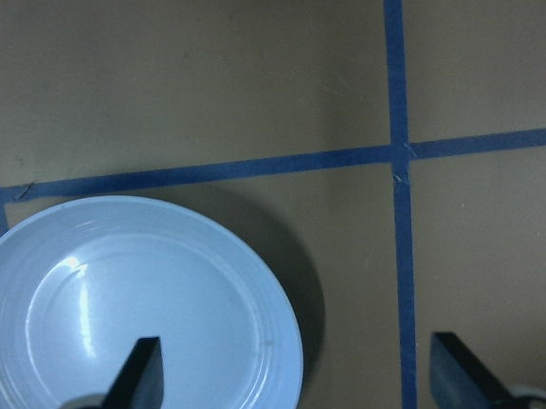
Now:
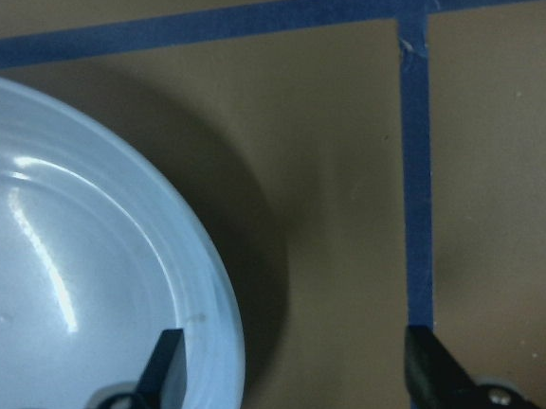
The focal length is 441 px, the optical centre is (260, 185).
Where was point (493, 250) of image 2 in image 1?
[452, 297]
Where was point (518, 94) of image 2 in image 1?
[463, 205]
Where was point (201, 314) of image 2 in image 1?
[270, 341]
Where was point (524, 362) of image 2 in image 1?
hidden
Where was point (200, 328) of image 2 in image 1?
[268, 350]
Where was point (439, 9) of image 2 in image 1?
[416, 158]
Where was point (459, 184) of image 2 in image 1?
[430, 257]
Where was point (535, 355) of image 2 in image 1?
hidden
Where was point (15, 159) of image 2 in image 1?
[160, 243]
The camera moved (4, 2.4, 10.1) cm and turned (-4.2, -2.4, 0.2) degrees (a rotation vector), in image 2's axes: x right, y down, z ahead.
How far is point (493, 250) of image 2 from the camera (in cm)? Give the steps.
In image 1: (452, 297)
Lens distortion: small
With the camera's turn undone = (452, 297) rotated by (4.2, 2.4, -0.2) degrees = (471, 264)
Disparity in x = 471 - 493 = -22 px
Pixels from centre = 471 - 260 = 211 px
Depth = (focal length * move right - pixels from centre * move ahead) / disparity = (441 * 4 - 211 * 10.1) / (-22) = (1764 - 2131.1) / (-22) = -367.1 / (-22) = 16.7 cm
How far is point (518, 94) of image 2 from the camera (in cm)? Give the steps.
In image 1: (463, 205)
Lens distortion: small
With the camera's turn undone = (463, 205) rotated by (4.2, 2.4, -0.2) degrees = (486, 172)
Disparity in y = 172 - 94 = 78 px
Pixels from centre = 172 - 185 = -13 px
Depth = (focal length * move down - pixels from centre * move ahead) / disparity = (441 * 2.4 - (-13) * 10.1) / 78 = (1058.4 - (-131.3)) / 78 = 1189.7 / 78 = 15.3 cm
